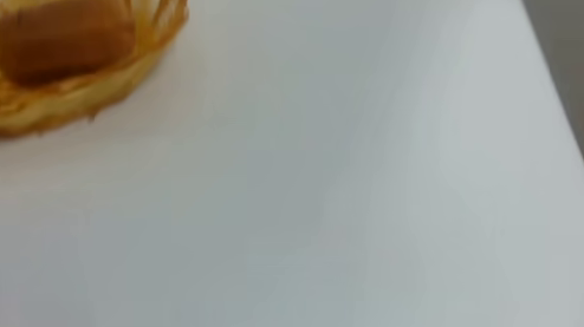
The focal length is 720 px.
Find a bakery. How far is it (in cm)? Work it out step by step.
Position in the image: (64, 36)
Endpoints: (54, 1), (73, 74)
Span in pixels = sqrt((73 - 54)^2 + (74 - 1)^2) = 75 px
Real span ≈ 4.1 cm
Depth = focal length * real span / span in pixels = 720 * 4.1 / 75 = 39.4 cm
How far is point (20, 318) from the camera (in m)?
0.339
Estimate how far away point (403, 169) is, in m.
0.409
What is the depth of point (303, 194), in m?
0.394
